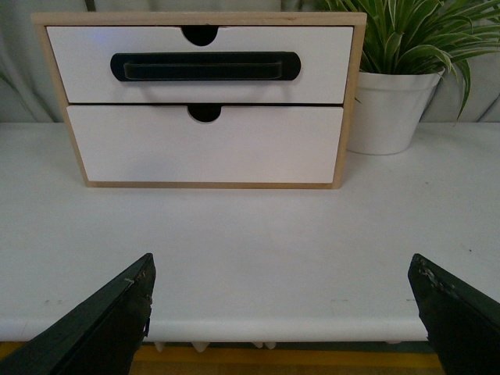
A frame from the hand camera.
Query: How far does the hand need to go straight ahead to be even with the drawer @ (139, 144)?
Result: 11.3 in.
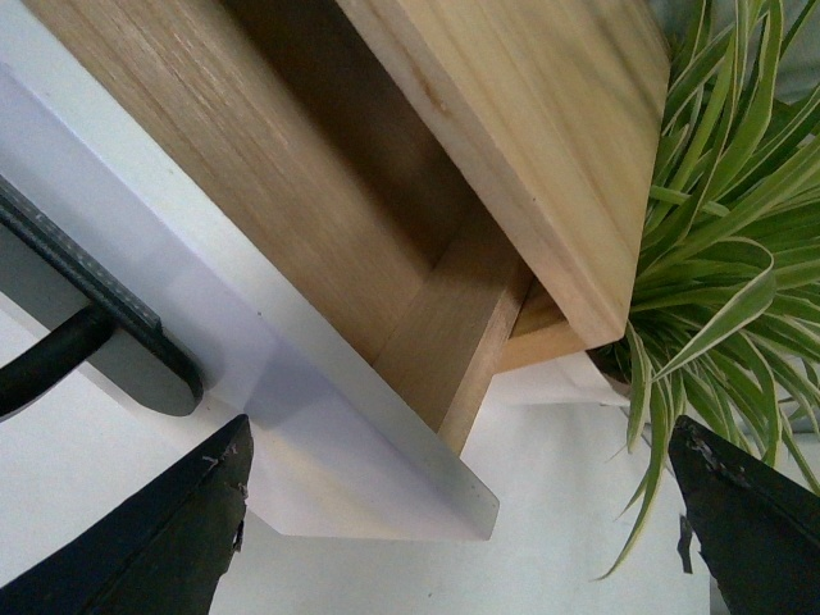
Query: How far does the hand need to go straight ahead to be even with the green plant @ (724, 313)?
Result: 3.0 in.
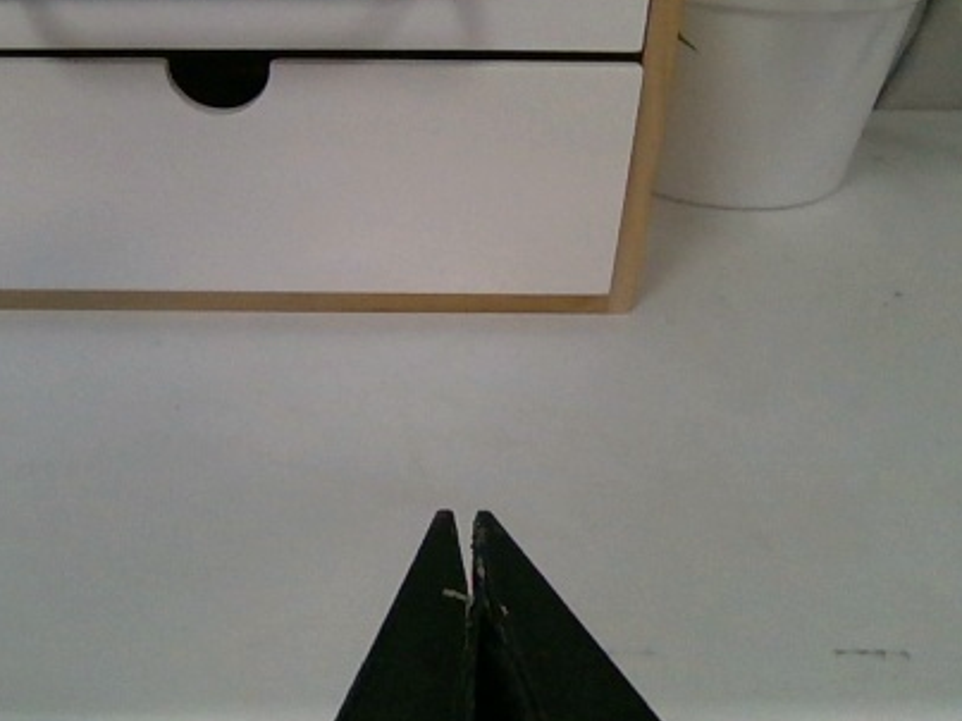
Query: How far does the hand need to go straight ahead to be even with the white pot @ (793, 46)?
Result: 15.4 in.
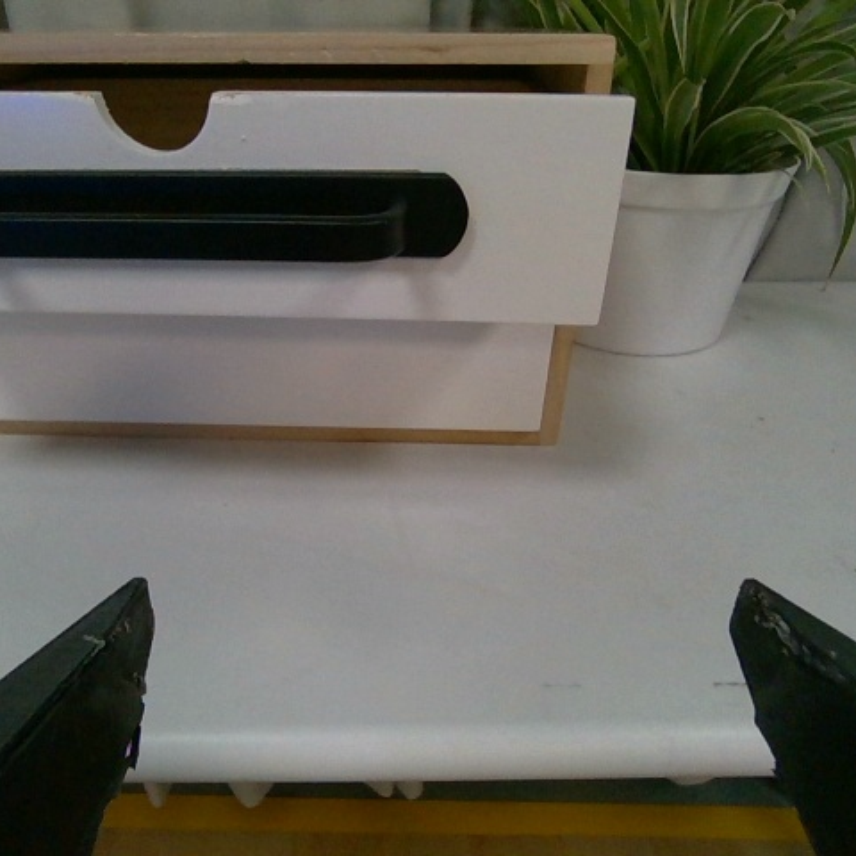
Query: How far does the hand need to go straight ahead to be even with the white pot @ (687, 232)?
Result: 15.4 in.
